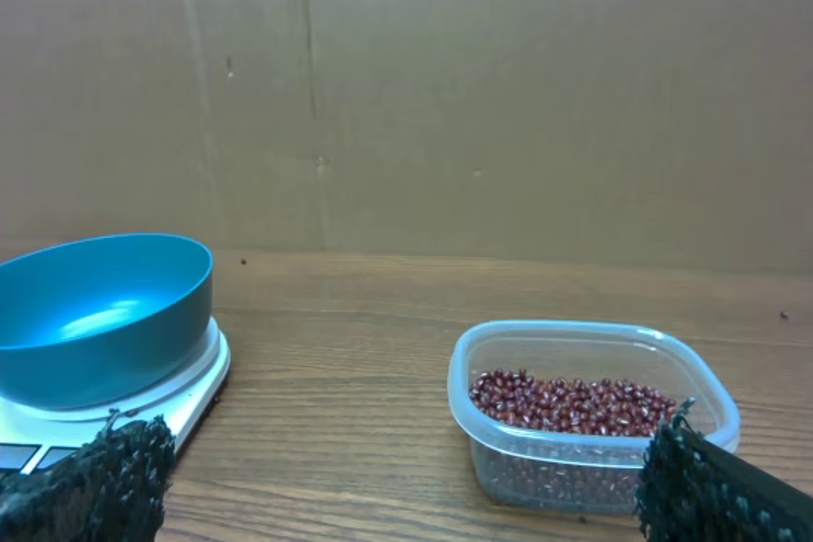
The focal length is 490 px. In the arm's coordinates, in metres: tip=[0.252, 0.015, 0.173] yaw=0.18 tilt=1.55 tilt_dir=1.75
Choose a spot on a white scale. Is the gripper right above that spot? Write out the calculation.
White scale: pixel (11, 437)
Going straight down, the gripper lands: below the image
Gap right in the image ≈ -0.258 m
Gap up in the image ≈ 0.162 m
Image right, in the arm's axes = (cos(yaw), sin(yaw)) = (cos(0.18), sin(0.18)) = (0.984, 0.179)
Image up, in the arm's axes = (-sin(yaw), cos(yaw)) = (-0.179, 0.984)
Move = gap right * image right + gap up * image up = -0.258 * (0.984, 0.179) + 0.162 * (-0.179, 0.984) = (-0.283, 0.113) m
Target = tip + move = (0.252, 0.015) + (-0.283, 0.113) = (-0.031, 0.128) m
Length of the move = sqrt((-0.283)^2 + 0.113^2) = 0.305 m
Lined up (within 0.02 m)? 0.305 >= 0.02, so no
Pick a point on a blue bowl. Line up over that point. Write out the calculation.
Blue bowl: pixel (17, 315)
Going straight down, the gripper lands: below the image
Gap right in the image ≈ -0.297 m
Gap up in the image ≈ 0.239 m
Image right, in the arm's axes = (cos(yaw), sin(yaw)) = (cos(0.18), sin(0.18)) = (0.984, 0.179)
Image up, in the arm's axes = (-sin(yaw), cos(yaw)) = (-0.179, 0.984)
Move = gap right * image right + gap up * image up = -0.297 * (0.984, 0.179) + 0.239 * (-0.179, 0.984) = (-0.335, 0.182) m
Target = tip + move = (0.252, 0.015) + (-0.335, 0.182) = (-0.083, 0.197) m
Length of the move = sqrt((-0.335)^2 + 0.182^2) = 0.381 m
Lined up already (within 0.02 m)? 0.381 >= 0.02, so no
